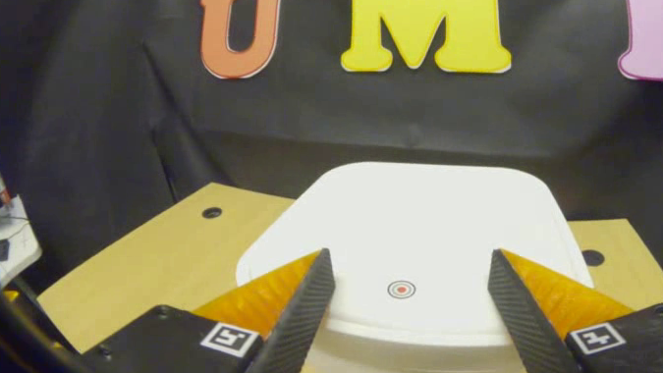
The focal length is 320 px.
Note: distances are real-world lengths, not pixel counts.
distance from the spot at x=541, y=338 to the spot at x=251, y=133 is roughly 80.0 cm
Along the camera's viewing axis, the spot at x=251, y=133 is 79.7 cm out.
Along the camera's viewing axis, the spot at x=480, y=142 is 55.4 cm out.
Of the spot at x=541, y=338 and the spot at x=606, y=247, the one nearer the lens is the spot at x=541, y=338.
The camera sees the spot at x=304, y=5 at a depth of 59.1 cm.
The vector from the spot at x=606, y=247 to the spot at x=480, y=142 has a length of 38.5 cm.
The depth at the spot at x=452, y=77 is 52.2 cm.
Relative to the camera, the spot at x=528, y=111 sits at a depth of 48.5 cm.
